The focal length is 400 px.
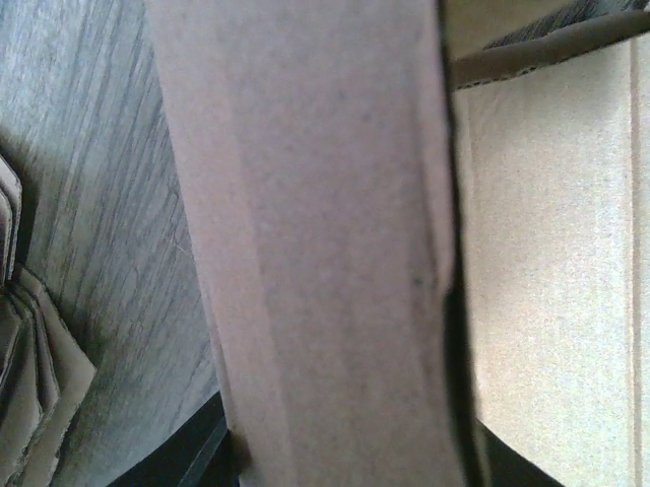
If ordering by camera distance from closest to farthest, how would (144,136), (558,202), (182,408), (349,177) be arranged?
(349,177)
(558,202)
(144,136)
(182,408)

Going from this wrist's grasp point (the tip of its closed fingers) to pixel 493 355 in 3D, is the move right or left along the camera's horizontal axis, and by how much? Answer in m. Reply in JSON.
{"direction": "right", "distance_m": 0.055}

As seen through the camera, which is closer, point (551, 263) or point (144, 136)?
point (551, 263)

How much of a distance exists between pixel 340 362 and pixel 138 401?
19.0cm

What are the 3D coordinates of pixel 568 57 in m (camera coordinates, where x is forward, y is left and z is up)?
(0.110, -0.067, 0.053)

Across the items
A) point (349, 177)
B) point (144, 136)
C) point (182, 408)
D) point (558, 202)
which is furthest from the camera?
point (182, 408)

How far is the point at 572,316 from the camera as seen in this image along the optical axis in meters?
0.122

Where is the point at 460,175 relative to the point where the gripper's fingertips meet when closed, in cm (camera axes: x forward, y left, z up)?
(3.1, -4.1, 5.8)

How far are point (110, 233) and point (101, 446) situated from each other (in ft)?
0.413

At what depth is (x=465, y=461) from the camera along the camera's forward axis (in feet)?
0.178

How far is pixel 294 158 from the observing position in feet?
0.163

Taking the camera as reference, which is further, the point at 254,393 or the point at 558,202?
the point at 558,202

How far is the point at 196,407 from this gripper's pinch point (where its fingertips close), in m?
0.121

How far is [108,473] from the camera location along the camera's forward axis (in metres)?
0.223

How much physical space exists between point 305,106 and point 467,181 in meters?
0.091

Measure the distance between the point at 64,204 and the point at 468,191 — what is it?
186 millimetres

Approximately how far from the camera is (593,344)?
12.2 cm

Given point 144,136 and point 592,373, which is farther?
point 144,136

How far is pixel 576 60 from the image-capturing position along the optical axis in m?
0.109

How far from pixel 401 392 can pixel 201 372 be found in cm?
15.3

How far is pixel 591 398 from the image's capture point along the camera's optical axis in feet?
0.411

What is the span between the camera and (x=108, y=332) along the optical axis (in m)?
0.200

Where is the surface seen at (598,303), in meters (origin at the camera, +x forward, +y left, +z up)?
(0.119, -0.082, -0.017)

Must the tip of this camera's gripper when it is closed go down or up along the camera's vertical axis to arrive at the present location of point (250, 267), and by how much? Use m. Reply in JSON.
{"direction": "up", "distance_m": 0.032}

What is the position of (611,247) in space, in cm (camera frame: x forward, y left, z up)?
(11.5, -8.3, 0.0)

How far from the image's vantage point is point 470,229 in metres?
0.128
